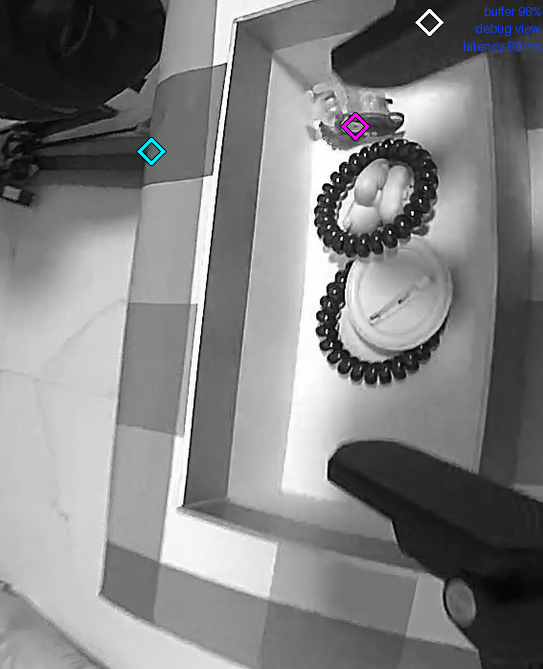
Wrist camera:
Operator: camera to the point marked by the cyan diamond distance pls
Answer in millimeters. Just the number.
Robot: 303
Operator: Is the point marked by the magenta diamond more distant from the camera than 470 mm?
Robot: no
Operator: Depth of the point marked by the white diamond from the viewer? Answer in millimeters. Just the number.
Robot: 79
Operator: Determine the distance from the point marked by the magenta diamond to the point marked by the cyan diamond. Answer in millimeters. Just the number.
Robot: 130
